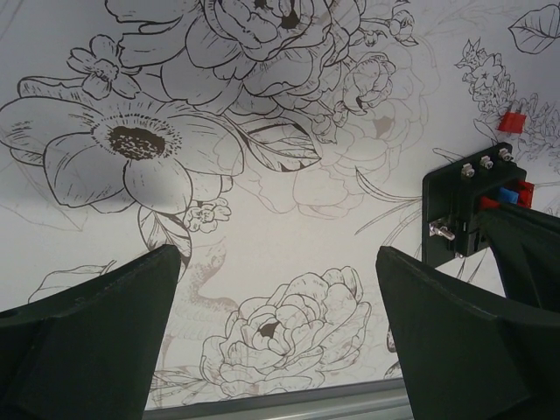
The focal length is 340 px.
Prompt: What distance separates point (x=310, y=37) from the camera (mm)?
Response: Looks like 156mm.

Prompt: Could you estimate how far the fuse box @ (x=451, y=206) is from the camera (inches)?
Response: About 9.3in.

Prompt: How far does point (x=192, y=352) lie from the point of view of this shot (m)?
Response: It's 0.225m away.

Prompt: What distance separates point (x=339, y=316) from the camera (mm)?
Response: It's 262mm away.

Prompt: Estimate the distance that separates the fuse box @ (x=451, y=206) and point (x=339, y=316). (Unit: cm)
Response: Roughly 11.4cm in a straight line.

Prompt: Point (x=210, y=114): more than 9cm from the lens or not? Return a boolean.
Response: true

